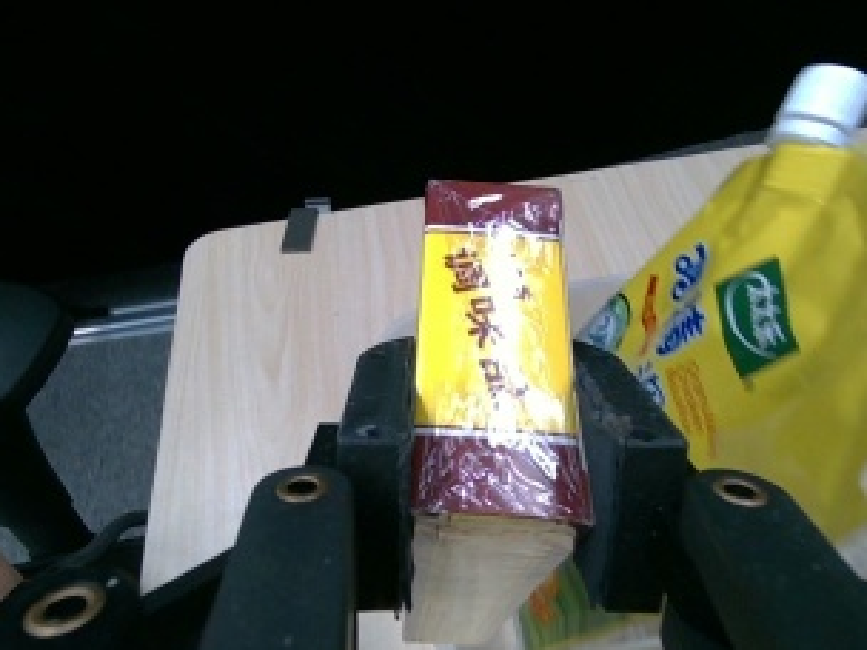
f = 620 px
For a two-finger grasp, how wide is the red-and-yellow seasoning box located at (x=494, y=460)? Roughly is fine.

1 in

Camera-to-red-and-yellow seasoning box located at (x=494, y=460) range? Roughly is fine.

3 in

